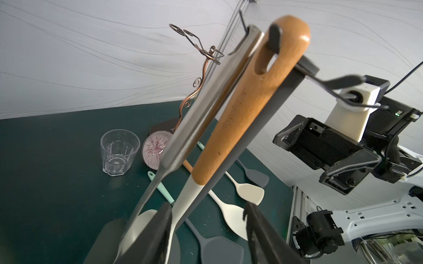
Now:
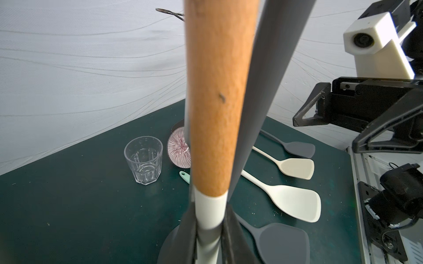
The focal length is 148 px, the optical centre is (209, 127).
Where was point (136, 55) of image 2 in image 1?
[137, 49]
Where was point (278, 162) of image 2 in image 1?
[237, 184]
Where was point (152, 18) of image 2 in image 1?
[162, 23]
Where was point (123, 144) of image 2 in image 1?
[100, 130]
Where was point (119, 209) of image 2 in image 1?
[79, 194]
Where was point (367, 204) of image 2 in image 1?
[294, 236]
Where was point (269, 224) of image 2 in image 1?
[216, 237]
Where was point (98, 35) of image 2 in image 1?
[106, 22]
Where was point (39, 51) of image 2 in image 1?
[41, 16]
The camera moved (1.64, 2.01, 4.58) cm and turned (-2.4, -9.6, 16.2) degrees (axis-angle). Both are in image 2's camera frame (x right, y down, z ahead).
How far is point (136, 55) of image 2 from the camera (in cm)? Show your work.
Same point in image 1: (137, 49)
Lens distortion: small, but non-square pixels can throw off triangulation
Depth ≈ 48.6 cm
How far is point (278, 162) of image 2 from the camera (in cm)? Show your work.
Same point in image 1: (237, 184)
Lens distortion: small
Without the rotation = (237, 184) rotated by (2.4, 9.6, -16.2) degrees = (278, 166)
Shift in y = 166 - 162 = 4 px, too small to triangulate
Depth ≈ 48.9 cm
